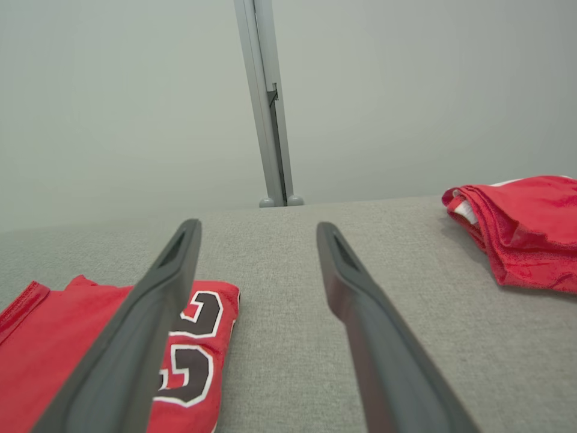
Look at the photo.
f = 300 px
For the point at (570, 139) and the point at (241, 367), which is farther from the camera?
Answer:
The point at (570, 139).
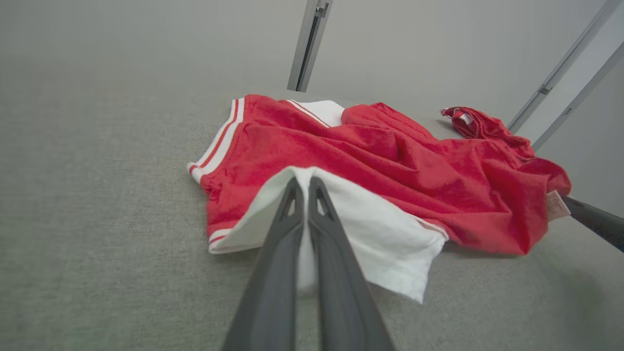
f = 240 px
For the point at (300, 155) and the point at (67, 46), which is farther from the camera?
Answer:
The point at (67, 46).
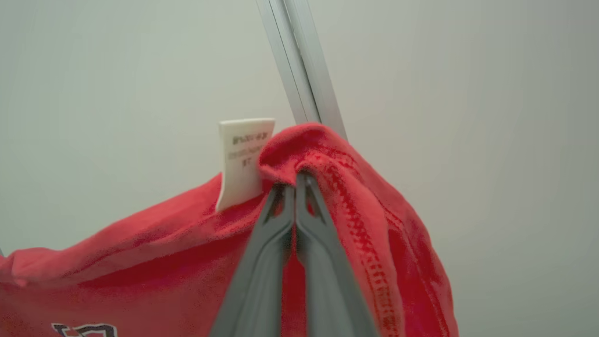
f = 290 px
For the point at (76, 86) and the point at (341, 25), which is farther from the camera?
Answer:
The point at (76, 86).
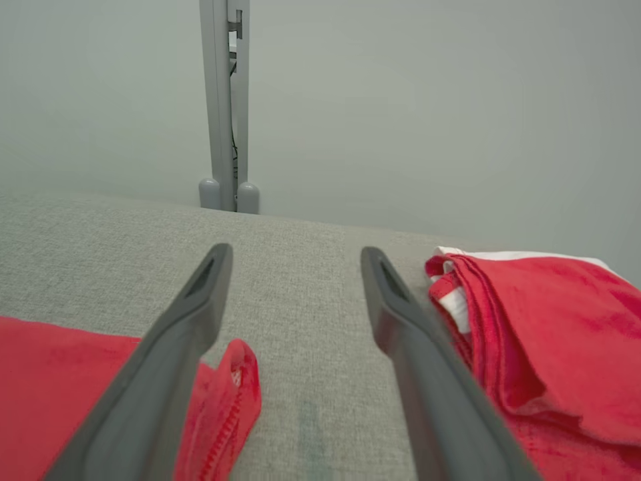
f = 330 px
For the point at (285, 288) and the point at (354, 348), which is farther from the camera?
Answer:
The point at (285, 288).
